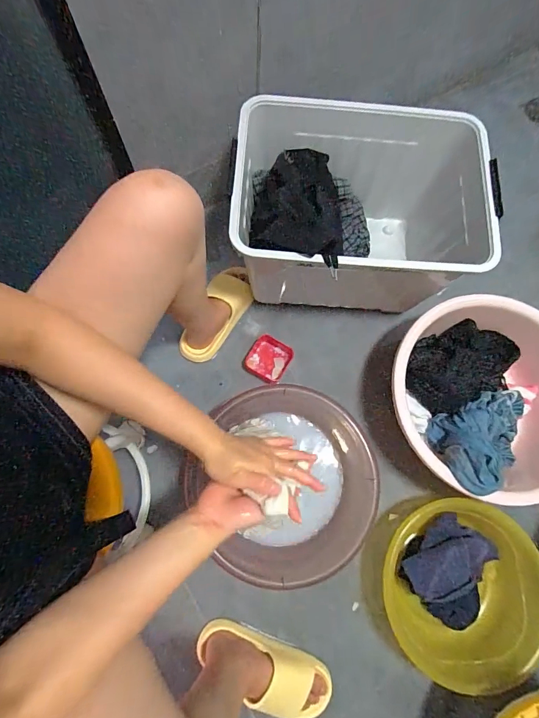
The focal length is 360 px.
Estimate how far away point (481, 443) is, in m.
0.628
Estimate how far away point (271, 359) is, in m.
0.811
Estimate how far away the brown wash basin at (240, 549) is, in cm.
70.9
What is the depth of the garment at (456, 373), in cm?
75.2
